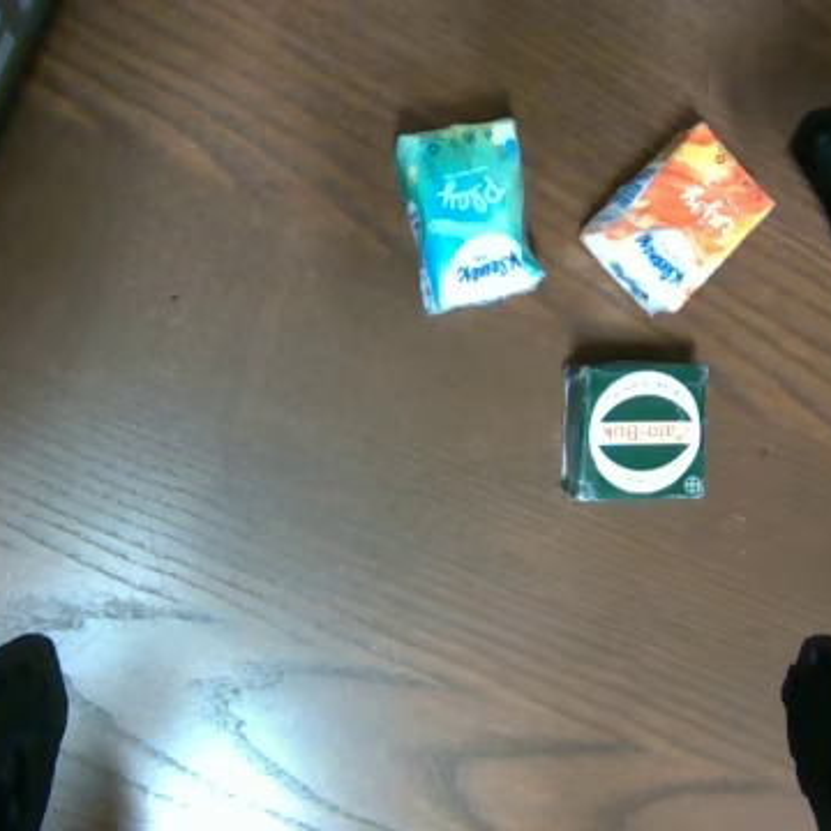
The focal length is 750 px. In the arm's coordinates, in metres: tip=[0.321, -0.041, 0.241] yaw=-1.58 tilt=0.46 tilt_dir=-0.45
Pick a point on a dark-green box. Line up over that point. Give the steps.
Dark-green box: at (635, 402)
Where the gripper would land: (302, 467)
Gap right in the image ≈ 0.148 m
Gap up in the image ≈ 0.031 m
Image right, in the arm's axes = (cos(yaw), sin(yaw)) = (cos(-1.58), sin(-1.58)) = (-0.009, -1.000)
Image up, in the arm's axes = (-sin(yaw), cos(yaw)) = (1.000, -0.009)
Move = gap right × image right + gap up × image up = 0.148 × (-0.009, -1.000) + 0.031 × (1.000, -0.009) = (0.030, -0.148) m
Target = tip + move = (0.321, -0.041) + (0.030, -0.148) = (0.351, -0.189) m
Distance to move = √(0.030² + (-0.148)²) = 0.151 m
Lined up already (within 0.02 m)? 0.151 ≥ 0.02, so no
